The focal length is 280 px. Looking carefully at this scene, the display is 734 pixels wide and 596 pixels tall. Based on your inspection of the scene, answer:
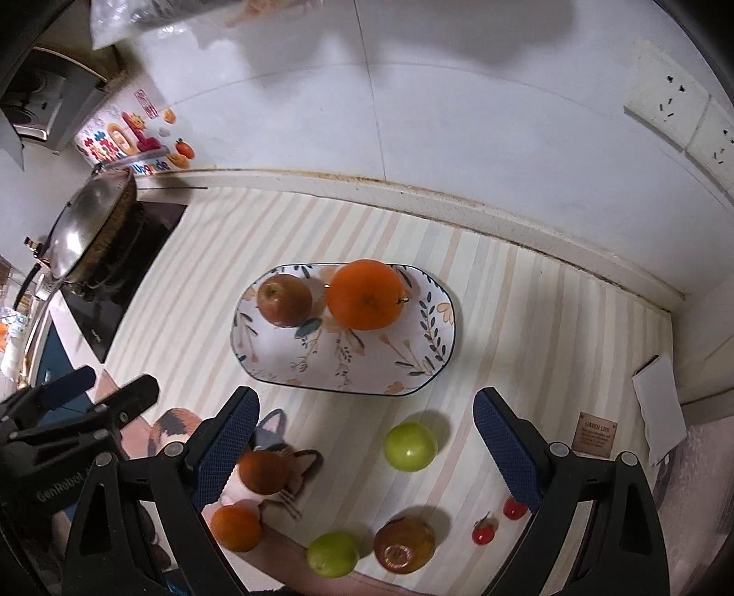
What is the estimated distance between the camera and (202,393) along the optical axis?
0.344 metres

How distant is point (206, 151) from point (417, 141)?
16.57 inches

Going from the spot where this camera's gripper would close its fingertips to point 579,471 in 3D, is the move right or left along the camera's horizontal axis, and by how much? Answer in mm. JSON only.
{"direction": "right", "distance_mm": 61}

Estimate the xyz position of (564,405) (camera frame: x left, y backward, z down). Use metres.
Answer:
(-0.243, -0.269, 0.114)

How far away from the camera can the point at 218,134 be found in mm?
381

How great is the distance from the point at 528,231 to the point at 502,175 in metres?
0.093

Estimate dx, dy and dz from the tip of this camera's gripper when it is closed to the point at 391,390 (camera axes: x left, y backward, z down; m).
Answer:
(-0.026, -0.160, 0.046)

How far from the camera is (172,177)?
0.538m

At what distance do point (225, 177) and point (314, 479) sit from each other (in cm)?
55.8

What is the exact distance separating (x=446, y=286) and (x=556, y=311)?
0.158m

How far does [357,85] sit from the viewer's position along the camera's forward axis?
24.5 centimetres

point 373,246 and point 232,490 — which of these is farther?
point 373,246

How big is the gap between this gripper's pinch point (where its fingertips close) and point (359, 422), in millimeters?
196

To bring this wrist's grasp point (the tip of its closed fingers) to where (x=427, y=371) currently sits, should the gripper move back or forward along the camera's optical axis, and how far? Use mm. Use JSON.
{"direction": "forward", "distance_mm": 165}

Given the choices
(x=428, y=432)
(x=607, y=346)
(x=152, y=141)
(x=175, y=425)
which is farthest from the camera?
(x=152, y=141)

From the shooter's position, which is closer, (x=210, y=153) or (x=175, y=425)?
(x=175, y=425)

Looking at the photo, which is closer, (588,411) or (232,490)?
(588,411)

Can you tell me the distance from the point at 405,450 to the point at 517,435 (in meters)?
0.190

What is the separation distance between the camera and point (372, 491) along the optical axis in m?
0.270

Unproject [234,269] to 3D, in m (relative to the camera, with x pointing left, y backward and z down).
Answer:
(0.210, -0.419, -0.068)

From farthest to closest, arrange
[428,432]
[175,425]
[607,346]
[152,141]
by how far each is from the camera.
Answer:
1. [152,141]
2. [175,425]
3. [607,346]
4. [428,432]

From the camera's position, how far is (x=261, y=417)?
321 millimetres

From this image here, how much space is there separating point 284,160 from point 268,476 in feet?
1.493

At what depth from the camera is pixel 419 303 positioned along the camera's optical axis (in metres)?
0.338

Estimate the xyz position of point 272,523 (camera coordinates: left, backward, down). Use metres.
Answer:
(0.113, -0.263, 0.260)

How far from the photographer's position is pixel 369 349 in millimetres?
329

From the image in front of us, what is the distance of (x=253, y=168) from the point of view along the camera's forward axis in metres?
0.455
